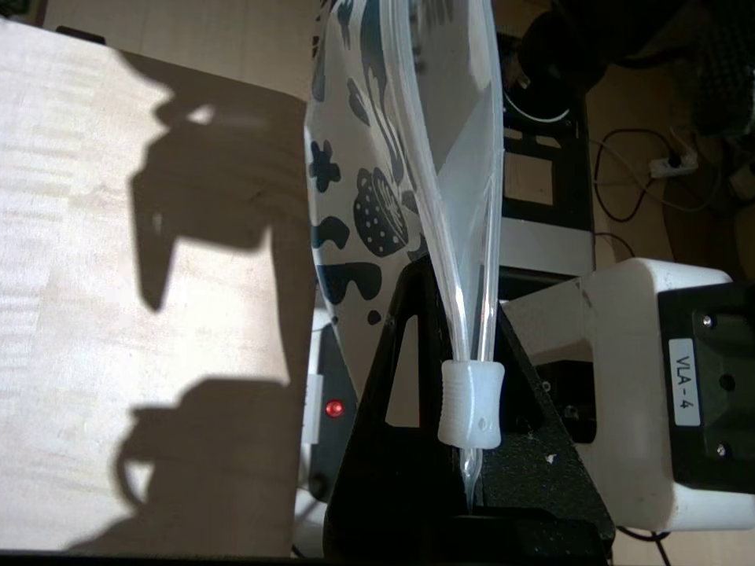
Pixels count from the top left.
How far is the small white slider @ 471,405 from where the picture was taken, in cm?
roughly 7cm
